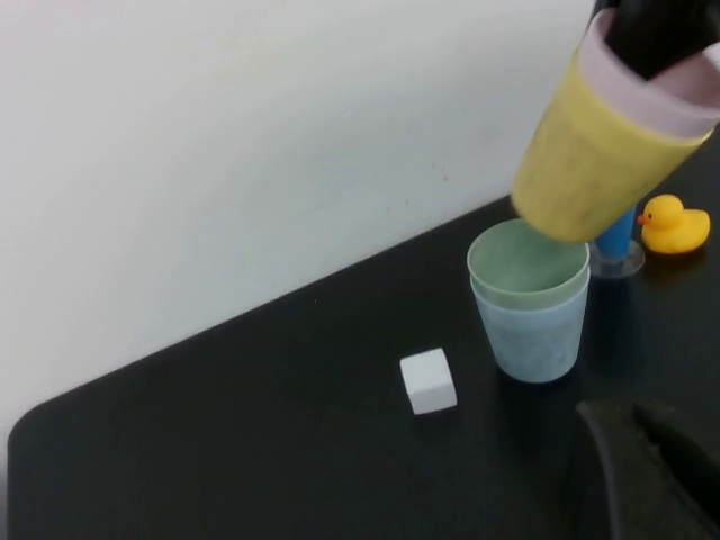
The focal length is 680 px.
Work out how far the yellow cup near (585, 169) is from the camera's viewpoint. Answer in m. 0.345 metres
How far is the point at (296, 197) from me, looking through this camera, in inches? 24.2 inches
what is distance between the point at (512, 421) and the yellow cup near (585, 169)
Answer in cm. 21.2 centimetres
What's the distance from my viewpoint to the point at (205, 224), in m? 0.593 metres
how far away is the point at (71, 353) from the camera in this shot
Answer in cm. 61.0 centimetres
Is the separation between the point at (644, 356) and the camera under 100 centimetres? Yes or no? yes
